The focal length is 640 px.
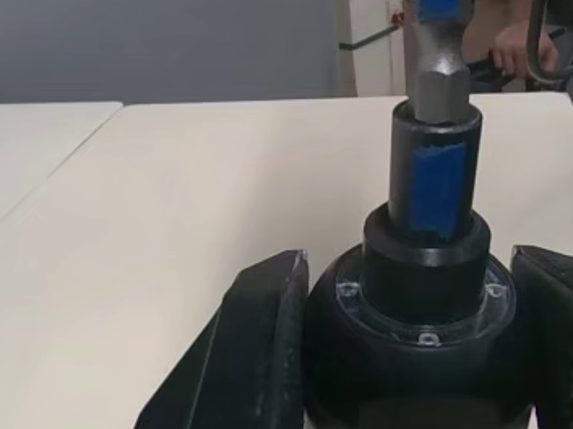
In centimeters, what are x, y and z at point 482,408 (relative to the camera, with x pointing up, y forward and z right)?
(-2.4, 7.6, 2.4)

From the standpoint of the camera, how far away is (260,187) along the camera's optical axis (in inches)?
16.93

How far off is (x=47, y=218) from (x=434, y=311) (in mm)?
392

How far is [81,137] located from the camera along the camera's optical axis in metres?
0.531

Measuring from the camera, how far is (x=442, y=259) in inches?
2.87

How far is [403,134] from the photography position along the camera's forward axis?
72 mm

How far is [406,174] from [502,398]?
3.0 centimetres

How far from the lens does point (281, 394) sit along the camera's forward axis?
6.6 cm

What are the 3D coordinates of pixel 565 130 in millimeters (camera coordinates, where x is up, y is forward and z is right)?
(70, 513, 234)

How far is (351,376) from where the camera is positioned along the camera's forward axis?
78mm

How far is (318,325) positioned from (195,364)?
19 mm

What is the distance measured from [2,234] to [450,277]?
39.7 centimetres

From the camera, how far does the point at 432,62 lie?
0.071 m

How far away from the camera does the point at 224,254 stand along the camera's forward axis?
367 mm

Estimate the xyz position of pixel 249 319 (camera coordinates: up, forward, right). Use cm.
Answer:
(-1.2, 7.3, -0.4)

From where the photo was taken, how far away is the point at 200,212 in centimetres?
41.3
